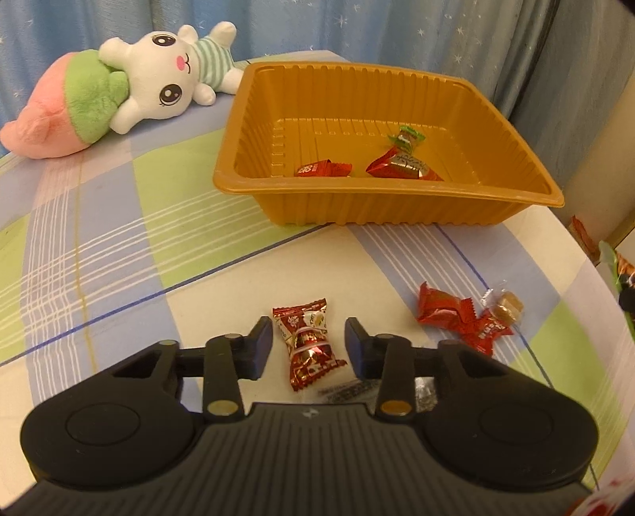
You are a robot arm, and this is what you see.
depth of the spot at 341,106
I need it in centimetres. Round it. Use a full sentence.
The spot at 341,106 is at a depth of 31 centimetres.

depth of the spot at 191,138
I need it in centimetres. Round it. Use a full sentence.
The spot at 191,138 is at a depth of 30 centimetres.

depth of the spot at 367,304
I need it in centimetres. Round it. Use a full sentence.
The spot at 367,304 is at a depth of 20 centimetres.

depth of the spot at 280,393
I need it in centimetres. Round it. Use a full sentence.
The spot at 280,393 is at a depth of 16 centimetres.

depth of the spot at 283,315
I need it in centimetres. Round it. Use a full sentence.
The spot at 283,315 is at a depth of 18 centimetres.

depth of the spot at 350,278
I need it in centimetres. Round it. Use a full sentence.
The spot at 350,278 is at a depth of 21 centimetres.

